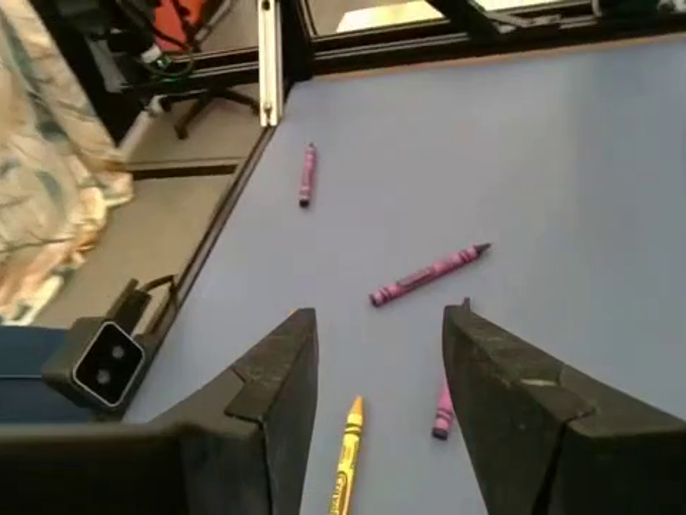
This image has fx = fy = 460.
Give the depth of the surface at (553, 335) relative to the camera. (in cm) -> 27.5 centimeters
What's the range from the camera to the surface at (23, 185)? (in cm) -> 150.7 centimeters
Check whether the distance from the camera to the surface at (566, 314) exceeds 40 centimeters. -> no
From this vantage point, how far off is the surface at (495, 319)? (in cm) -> 29.1 centimeters
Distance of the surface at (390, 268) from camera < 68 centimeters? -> yes
